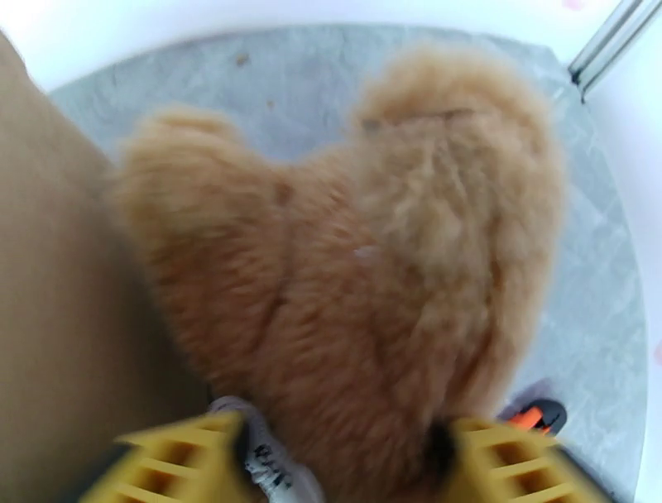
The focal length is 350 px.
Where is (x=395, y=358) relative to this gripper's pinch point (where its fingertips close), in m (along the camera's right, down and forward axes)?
(0.013, -0.019, 0.005)

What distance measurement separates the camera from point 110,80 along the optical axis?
23.6 cm

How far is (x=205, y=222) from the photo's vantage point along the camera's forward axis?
106mm

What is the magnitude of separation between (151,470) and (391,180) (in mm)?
101

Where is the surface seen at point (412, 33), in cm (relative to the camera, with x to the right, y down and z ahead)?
(6.6, -20.4, 27.2)

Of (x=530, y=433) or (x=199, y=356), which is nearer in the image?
(x=530, y=433)

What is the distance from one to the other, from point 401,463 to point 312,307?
5.4cm

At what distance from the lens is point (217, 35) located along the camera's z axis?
0.25 m

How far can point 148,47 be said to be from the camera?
239 mm

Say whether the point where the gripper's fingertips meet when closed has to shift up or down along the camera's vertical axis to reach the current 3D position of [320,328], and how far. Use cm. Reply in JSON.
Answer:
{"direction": "up", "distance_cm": 2.8}

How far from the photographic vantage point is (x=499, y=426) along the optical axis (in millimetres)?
75

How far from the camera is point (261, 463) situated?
0.09 m

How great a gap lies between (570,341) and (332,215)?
0.22m

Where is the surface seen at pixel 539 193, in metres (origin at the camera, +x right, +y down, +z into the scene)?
(0.064, -0.019, 0.099)

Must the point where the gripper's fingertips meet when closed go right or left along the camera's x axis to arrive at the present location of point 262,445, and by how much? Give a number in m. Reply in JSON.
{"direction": "left", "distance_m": 0.026}

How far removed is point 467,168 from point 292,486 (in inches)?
4.36

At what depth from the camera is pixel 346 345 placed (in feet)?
0.32

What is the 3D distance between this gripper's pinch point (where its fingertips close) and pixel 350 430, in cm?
0.1

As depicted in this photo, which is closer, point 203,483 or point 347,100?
point 203,483

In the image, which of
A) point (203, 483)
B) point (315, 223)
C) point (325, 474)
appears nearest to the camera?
point (203, 483)

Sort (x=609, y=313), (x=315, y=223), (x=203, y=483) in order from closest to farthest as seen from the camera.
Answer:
(x=203, y=483) < (x=315, y=223) < (x=609, y=313)

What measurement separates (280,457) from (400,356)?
4.8cm

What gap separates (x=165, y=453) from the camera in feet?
0.21

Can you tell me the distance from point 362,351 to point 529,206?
2.68 inches

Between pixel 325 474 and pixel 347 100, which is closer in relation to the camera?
pixel 325 474

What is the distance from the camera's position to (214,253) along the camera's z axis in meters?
0.11

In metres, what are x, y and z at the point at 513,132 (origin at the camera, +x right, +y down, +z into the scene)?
(0.058, -0.040, 0.102)
